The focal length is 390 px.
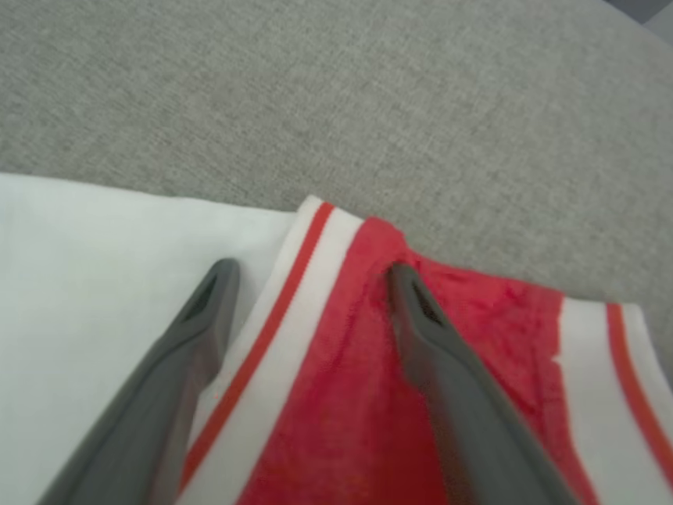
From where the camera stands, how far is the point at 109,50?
0.327ft

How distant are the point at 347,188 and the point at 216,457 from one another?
2.82 inches

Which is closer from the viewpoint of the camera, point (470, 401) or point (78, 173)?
point (470, 401)

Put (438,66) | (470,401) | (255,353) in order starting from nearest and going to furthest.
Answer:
(470,401)
(255,353)
(438,66)

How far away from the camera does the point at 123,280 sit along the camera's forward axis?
0.09m

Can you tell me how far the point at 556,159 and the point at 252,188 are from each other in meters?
0.09

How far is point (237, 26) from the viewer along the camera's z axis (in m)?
0.11

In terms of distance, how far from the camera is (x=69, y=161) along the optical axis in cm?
9.2

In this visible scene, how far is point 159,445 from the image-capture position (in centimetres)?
5.9

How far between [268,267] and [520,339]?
6.7 cm

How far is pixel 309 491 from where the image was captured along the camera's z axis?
83mm

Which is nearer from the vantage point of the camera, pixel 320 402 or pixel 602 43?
pixel 320 402

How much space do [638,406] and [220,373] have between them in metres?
0.10

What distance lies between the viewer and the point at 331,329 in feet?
0.30

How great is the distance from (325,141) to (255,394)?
6.7 cm

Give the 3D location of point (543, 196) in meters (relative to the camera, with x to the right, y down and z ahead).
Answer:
(0.059, -0.016, 0.112)

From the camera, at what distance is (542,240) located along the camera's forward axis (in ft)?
0.36

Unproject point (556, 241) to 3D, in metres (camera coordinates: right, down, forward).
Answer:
(0.062, -0.003, 0.110)

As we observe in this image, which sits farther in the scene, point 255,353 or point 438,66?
point 438,66

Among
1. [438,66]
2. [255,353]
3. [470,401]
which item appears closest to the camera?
[470,401]

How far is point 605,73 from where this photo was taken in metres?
0.13

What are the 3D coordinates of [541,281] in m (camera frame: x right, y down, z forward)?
(0.056, 0.008, 0.106)

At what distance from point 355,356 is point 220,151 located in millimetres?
63
